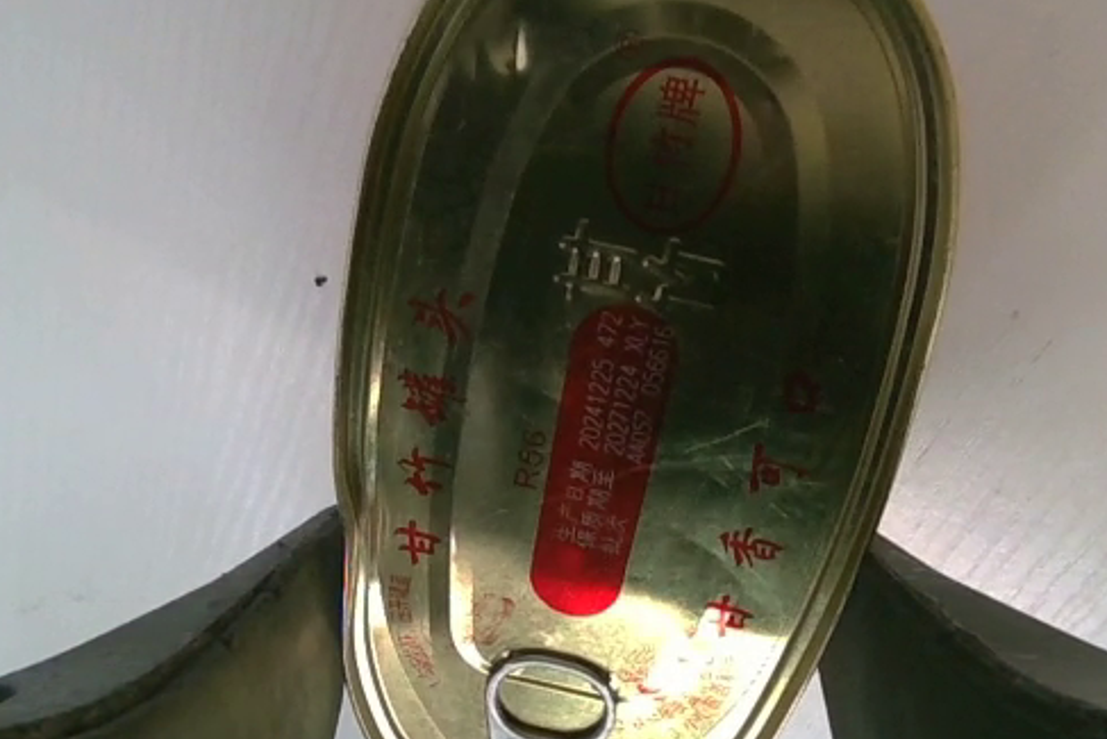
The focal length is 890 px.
* **estimated 3D distance, the oval tin at <658, 212> to the red-yellow label at <621, 351>:** 18 mm
* **the oval tin depth value:** 106 mm
* **lens-to-red-yellow label at <621, 351> distance:** 112 mm
* **true width of the red-yellow label at <621, 351>:** 13 mm
